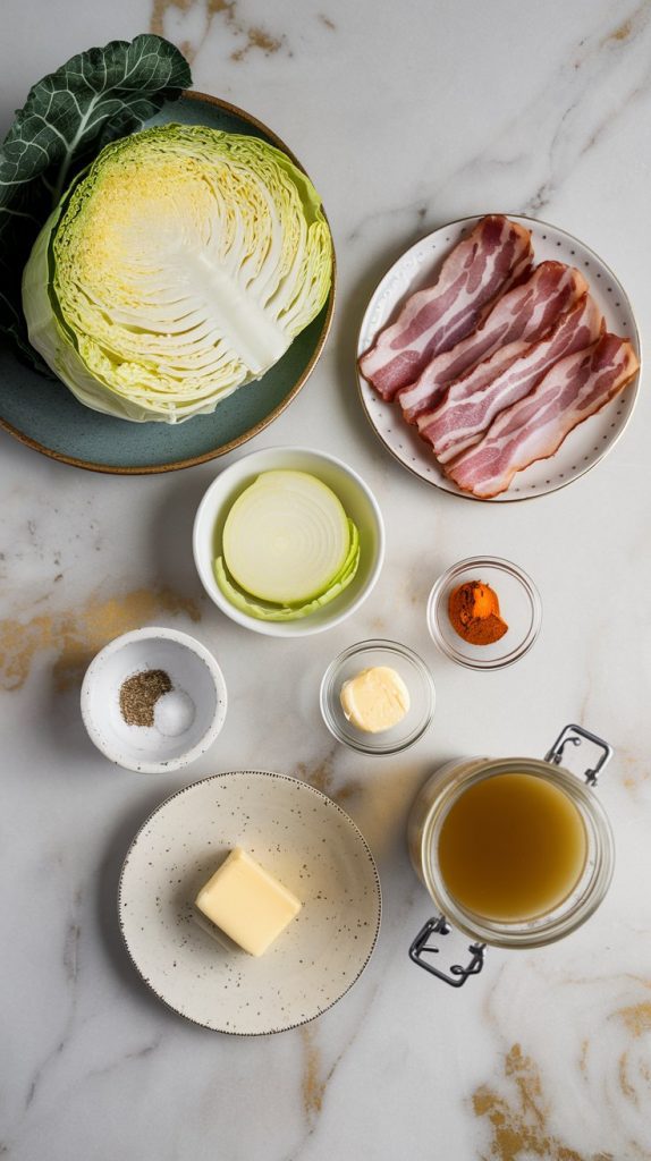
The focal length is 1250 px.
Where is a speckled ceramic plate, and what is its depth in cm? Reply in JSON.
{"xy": [578, 439], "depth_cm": 74.6}
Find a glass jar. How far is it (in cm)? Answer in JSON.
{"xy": [520, 928], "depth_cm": 67.8}
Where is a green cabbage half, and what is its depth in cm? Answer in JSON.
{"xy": [177, 271], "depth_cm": 66.5}
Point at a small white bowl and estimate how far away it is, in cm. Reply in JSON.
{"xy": [351, 502], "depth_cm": 73.3}
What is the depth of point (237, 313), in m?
0.672
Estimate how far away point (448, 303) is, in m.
0.741
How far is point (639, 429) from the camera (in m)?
0.765
